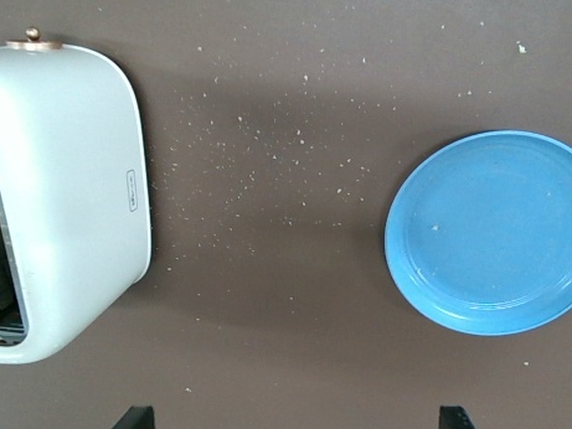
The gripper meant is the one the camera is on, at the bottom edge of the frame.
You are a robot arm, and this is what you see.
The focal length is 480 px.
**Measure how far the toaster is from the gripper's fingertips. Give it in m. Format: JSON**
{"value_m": 0.25}

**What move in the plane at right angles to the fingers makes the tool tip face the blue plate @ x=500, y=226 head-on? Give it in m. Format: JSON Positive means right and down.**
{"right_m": 0.17, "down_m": -0.05}

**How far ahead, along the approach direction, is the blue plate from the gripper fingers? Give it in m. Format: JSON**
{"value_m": 0.28}

